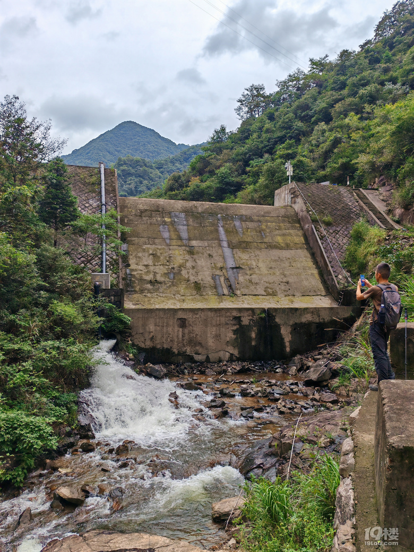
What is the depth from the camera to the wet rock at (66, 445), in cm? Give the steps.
Edges: (57, 440), (78, 440)
Actual span across the view ≈ 30.9 cm
Span in the image = 78 − 57 = 21 px
Focal length ≈ 350 px
Distance from the camera = focal length × actual span / span in the image = 350 × 30.9 / 21 = 515.0 cm
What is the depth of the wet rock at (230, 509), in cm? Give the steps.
Edges: (211, 512), (243, 505)
Actual span across the view ≈ 33.7 cm
Span in the image = √((243 − 211)² + (512 − 505)²) = 33 px
Distance from the camera = focal length × actual span / span in the image = 350 × 33.7 / 33 = 357.4 cm
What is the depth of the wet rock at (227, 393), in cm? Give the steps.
Edges: (219, 391), (235, 392)
Actual span across the view ≈ 36.4 cm
Span in the image = √((235 − 219)² + (392 − 391)²) = 16 px
Distance from the camera = focal length × actual span / span in the image = 350 × 36.4 / 16 = 796.2 cm
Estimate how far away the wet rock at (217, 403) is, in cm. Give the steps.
Edges: (207, 406), (224, 405)
Actual span across the view ≈ 34.0 cm
Span in the image = √((224 − 207)² + (406 − 405)²) = 17 px
Distance from the camera = focal length × actual span / span in the image = 350 × 34.0 / 17 = 700.0 cm
